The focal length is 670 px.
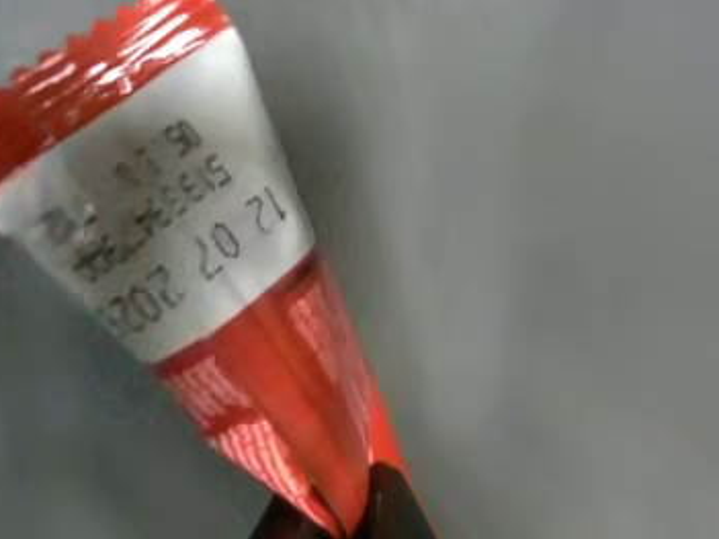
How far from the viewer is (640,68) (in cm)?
10.5

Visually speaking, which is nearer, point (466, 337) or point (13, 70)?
point (13, 70)

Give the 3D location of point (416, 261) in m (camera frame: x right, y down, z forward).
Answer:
(0.009, -0.001, 0.105)

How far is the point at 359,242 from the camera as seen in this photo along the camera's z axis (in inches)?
4.02

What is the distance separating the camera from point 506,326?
0.365 feet

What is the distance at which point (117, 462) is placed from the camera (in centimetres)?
9.9

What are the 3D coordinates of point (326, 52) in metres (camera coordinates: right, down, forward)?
(-0.005, -0.031, 0.094)

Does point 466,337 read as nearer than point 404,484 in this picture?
No

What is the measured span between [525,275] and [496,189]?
0.015 metres

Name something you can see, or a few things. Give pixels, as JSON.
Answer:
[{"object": "red packet", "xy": [183, 251]}]

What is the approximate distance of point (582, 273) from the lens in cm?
11.2

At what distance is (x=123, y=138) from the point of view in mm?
83

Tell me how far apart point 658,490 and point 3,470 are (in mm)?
115

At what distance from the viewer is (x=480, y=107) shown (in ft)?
0.331

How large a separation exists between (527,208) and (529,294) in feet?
0.048

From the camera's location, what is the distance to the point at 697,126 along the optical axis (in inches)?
4.32

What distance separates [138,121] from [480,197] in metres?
0.052
